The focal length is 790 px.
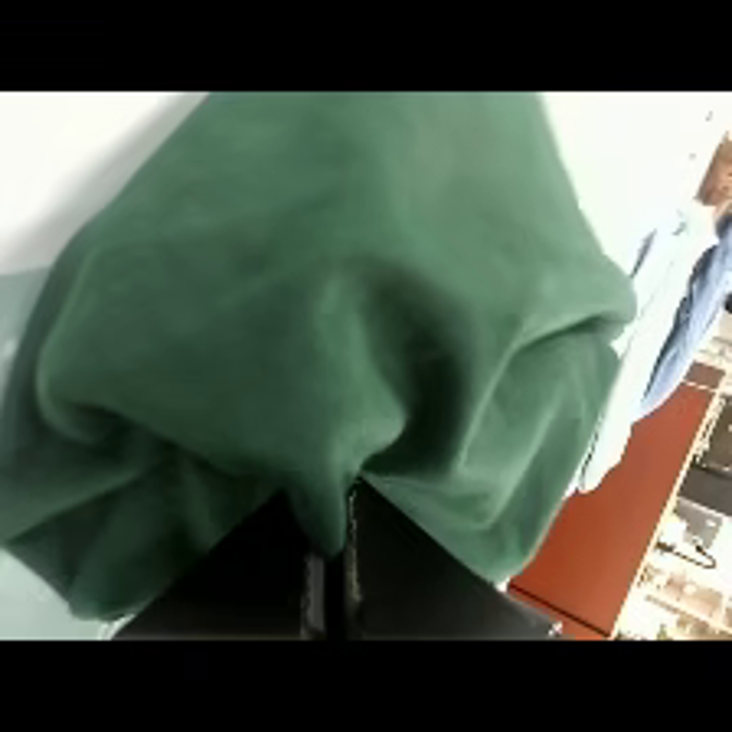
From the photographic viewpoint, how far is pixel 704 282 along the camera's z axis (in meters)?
1.098

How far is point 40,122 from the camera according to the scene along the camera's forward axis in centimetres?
14.0
